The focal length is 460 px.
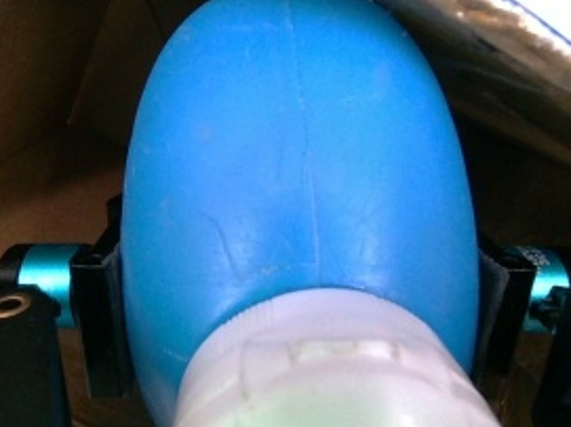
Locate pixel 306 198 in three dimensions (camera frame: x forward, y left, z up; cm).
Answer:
(7.0, -0.3, 0.2)

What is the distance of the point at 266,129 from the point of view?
72 mm

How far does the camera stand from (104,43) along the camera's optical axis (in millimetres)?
198

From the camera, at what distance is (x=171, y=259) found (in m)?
0.072

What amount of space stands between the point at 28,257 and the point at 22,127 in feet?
0.307

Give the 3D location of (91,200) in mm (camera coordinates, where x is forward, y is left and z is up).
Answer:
(160, 71, 5)

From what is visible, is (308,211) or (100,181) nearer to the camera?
(308,211)

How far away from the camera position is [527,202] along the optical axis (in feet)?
0.468

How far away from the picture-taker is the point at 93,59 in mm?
200

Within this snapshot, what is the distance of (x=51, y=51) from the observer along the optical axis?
0.491ft

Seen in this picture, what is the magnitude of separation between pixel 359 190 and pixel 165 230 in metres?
0.031

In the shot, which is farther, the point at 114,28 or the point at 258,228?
the point at 114,28

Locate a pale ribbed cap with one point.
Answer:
[325,390]

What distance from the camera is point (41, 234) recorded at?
125 millimetres

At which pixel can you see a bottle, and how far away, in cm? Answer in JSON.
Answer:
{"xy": [298, 169], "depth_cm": 7.1}

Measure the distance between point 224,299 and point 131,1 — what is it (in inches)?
6.84

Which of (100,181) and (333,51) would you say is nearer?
(333,51)

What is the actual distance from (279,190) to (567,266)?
57mm

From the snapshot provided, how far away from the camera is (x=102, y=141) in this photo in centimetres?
20.9
